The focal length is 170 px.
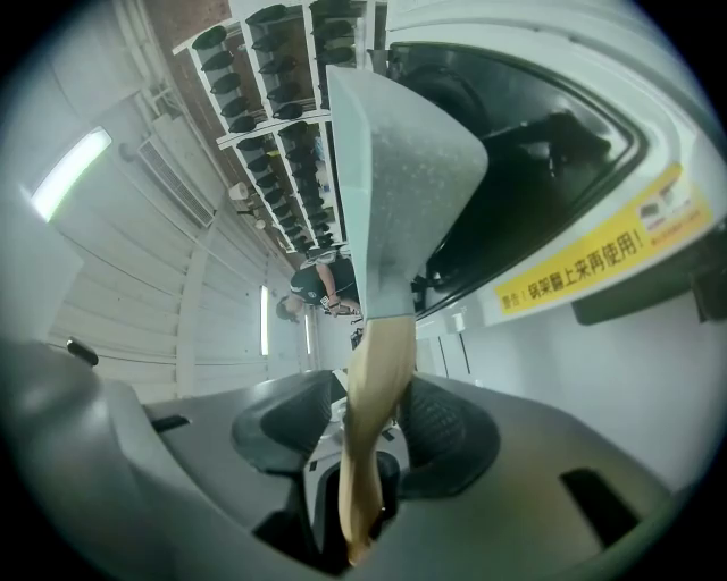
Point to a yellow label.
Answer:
[602, 252]

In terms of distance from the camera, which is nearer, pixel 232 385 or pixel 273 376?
pixel 232 385

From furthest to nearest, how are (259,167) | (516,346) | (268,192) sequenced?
(268,192) → (259,167) → (516,346)

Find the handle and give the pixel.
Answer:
(372, 390)

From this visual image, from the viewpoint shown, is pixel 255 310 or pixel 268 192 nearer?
pixel 268 192

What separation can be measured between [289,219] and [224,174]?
1.221 metres

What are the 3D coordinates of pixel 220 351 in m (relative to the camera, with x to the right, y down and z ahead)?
(-2.035, 0.888, 1.944)

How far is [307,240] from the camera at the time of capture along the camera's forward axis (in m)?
2.756

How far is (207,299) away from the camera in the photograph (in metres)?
1.857

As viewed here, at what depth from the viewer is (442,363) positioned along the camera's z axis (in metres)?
0.300

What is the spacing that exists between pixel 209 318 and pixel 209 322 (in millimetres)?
62

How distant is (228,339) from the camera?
216.5 centimetres

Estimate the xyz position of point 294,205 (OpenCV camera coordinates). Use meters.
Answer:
(-0.945, -1.136, 2.115)

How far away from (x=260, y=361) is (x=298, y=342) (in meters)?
2.098

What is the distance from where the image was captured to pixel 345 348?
531.8 centimetres

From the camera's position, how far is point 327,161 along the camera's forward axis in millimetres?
1498

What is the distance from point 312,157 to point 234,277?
7.615ft

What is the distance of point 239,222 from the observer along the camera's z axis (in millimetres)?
2754

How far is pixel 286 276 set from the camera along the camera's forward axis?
485.4cm
